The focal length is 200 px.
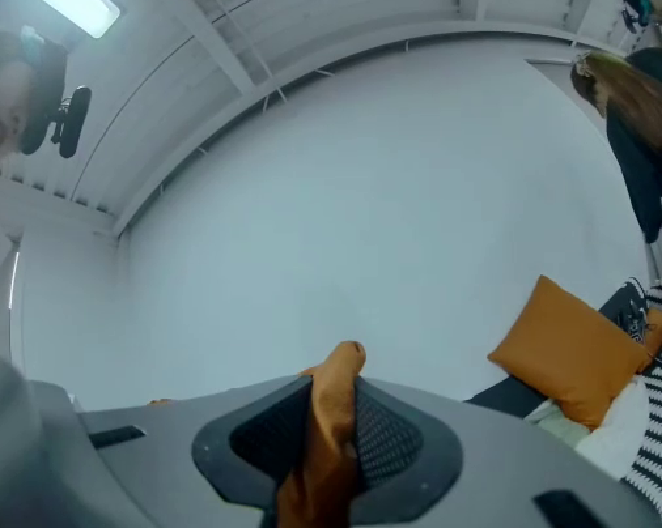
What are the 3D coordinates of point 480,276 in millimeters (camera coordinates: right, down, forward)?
(587, 38, 663)

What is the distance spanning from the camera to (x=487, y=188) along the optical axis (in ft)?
2.358

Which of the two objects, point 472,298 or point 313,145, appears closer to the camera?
point 472,298

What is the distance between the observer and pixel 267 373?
0.842m

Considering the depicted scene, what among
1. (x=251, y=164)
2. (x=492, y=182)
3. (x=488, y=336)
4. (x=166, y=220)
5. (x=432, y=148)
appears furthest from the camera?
(x=166, y=220)

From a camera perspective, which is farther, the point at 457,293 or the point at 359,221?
the point at 359,221

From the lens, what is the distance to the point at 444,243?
73.4 cm

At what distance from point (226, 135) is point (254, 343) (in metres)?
1.553

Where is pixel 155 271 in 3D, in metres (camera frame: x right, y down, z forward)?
(-1.418, 0.028, 1.289)

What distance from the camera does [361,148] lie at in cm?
94.3

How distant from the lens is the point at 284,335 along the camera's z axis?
85.7 cm

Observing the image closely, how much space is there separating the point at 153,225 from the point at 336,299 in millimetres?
1813

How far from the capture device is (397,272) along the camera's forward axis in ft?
2.520

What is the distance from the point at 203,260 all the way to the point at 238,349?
1.962 ft

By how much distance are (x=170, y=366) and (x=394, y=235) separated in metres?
1.639

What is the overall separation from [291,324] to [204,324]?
1.939 ft

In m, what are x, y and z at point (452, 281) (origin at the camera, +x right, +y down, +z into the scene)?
(0.472, 0.062, 0.695)

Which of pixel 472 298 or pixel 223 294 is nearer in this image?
pixel 472 298

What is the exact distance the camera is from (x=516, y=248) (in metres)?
0.636

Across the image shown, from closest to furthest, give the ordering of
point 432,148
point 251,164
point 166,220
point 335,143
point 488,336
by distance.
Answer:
point 488,336, point 432,148, point 335,143, point 251,164, point 166,220

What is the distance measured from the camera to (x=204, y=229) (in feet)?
3.827

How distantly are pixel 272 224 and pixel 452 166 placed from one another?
913mm

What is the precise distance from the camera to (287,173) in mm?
1051
